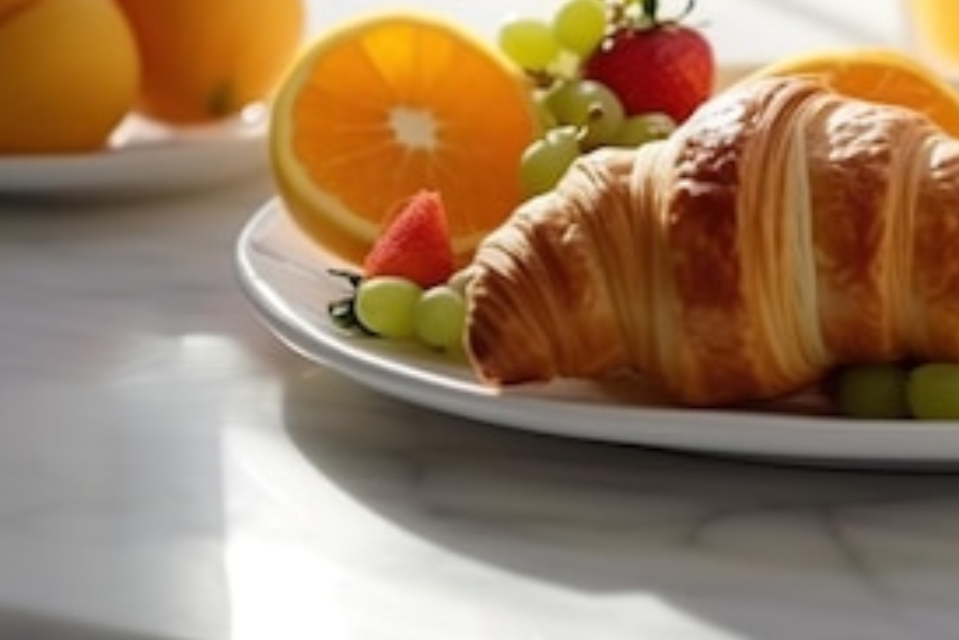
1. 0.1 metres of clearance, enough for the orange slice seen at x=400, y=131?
Yes
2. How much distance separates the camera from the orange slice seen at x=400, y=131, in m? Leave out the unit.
1.32
